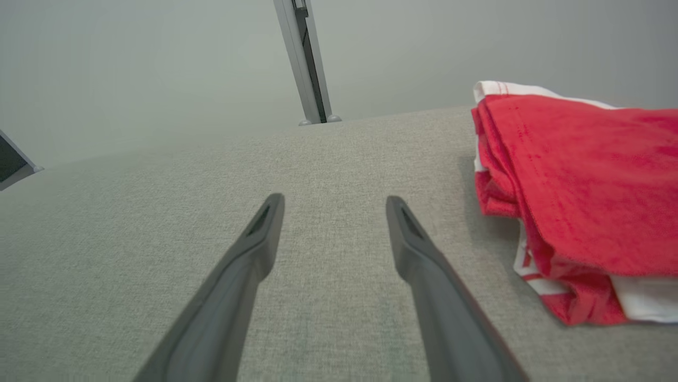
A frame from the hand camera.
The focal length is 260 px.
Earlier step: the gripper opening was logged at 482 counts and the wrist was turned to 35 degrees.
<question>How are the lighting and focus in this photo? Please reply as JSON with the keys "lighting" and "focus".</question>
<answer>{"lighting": "soft and even", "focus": "cloth and surface fairly clear, gripper fingers slightly blurred"}</answer>
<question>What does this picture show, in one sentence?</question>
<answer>It shows a gripper's two fingers above a grey textured surface, with folded red and white cloth lying to the right.</answer>
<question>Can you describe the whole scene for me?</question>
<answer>Two grey gripper fingers reach over a wide, plain grey textured surface. Folded red and white cloth sits on the right side. Behind the surface is a pale grey background with a metal upright near the top and part of another metal-edged dark object at the left.</answer>
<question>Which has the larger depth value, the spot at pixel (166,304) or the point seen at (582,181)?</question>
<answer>the spot at pixel (166,304)</answer>
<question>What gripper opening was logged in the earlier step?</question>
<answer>The gripper opening was logged at 482 counts.</answer>
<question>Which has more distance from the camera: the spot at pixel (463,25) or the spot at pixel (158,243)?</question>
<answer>the spot at pixel (463,25)</answer>
